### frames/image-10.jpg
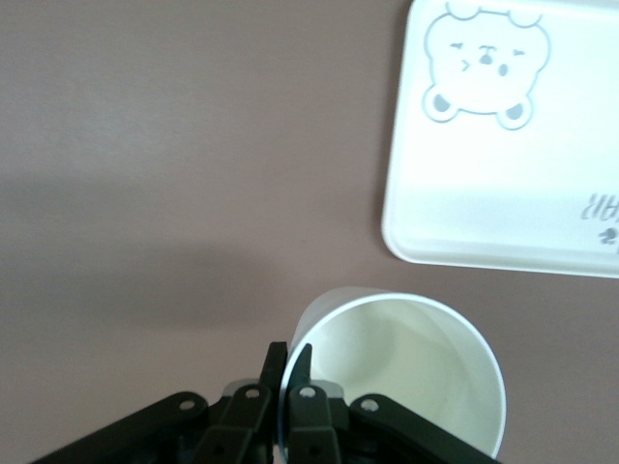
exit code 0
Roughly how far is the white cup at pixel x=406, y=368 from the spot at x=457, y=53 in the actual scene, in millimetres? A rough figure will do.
244
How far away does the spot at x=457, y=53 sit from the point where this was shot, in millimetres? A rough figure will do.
294
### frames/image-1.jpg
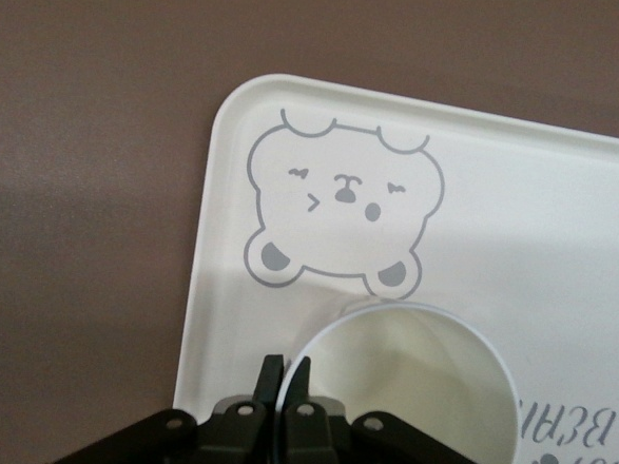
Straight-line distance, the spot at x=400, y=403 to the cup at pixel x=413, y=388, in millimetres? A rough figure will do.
11
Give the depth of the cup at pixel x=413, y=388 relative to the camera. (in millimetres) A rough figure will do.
191
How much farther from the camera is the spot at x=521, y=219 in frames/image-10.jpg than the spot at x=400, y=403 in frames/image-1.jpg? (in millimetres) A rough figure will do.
128
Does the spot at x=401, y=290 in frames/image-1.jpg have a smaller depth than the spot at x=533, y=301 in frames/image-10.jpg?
Yes.
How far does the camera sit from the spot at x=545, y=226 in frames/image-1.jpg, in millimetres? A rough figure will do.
224
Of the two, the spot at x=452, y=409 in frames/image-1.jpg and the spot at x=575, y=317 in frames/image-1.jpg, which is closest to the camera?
spot at x=452, y=409 in frames/image-1.jpg
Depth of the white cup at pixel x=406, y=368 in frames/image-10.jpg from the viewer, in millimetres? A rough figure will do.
194
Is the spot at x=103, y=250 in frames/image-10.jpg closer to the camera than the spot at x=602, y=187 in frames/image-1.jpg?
No.
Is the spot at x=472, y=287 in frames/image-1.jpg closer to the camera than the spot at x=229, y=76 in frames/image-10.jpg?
Yes.
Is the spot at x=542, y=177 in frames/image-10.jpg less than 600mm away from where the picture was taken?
Yes.
